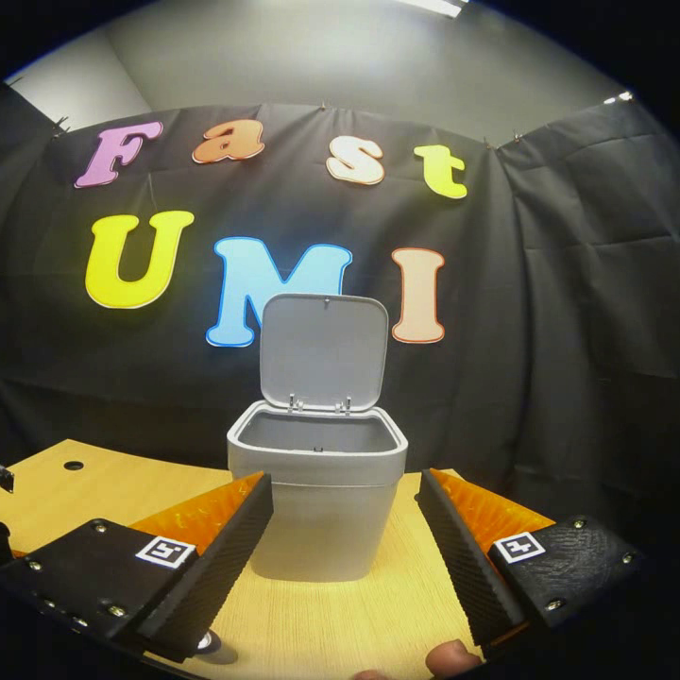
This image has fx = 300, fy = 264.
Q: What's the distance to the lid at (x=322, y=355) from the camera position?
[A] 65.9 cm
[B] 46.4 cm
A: B
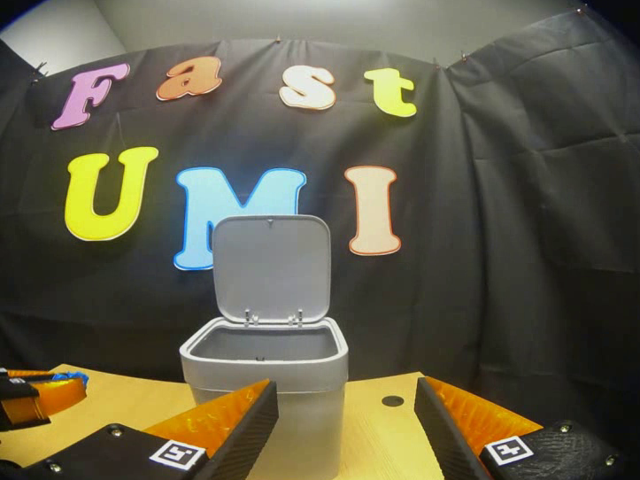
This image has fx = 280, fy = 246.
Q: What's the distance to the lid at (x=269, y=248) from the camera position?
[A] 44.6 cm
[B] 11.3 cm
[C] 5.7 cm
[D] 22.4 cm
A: A
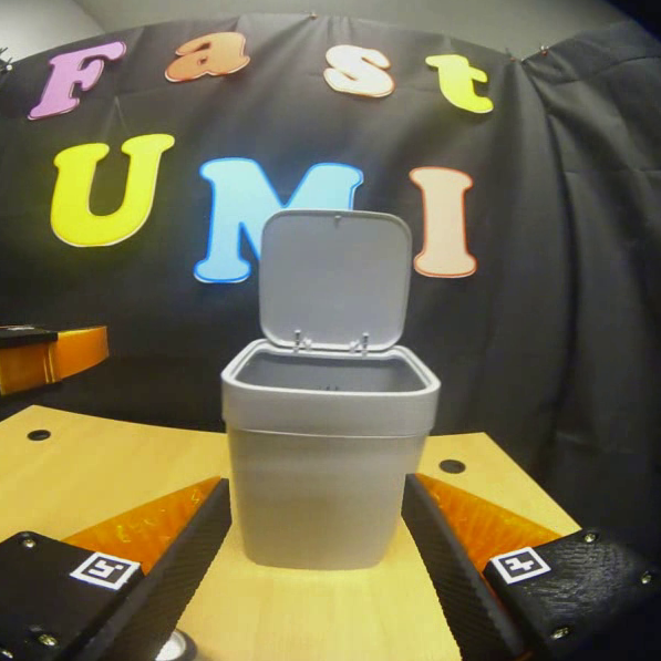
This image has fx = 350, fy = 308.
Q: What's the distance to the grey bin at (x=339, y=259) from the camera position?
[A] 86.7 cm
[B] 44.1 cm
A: B
